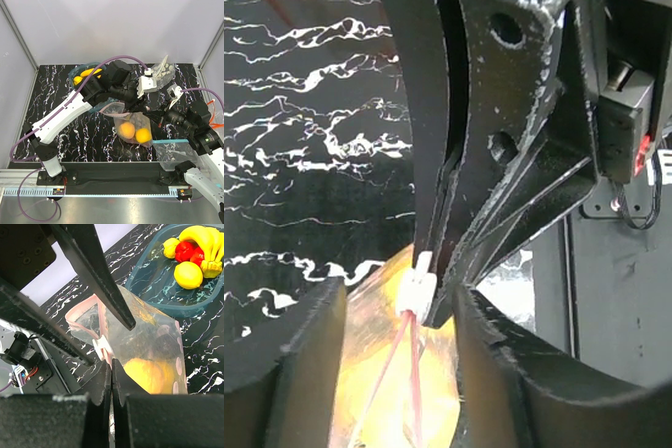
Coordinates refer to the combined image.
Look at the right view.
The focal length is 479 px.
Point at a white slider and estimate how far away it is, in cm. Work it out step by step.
Pixel: (423, 289)
Edges: (411, 310), (427, 251)
Size in the image = sqrt((427 - 411)**2 + (310 - 251)**2) = 61 px
Physical size ~ 2.1 cm
Distance = focal length * physical size / size in the image = 479 * 2.1 / 61 = 16.5 cm
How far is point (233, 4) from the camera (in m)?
0.56
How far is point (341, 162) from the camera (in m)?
0.51
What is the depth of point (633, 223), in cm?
47.6
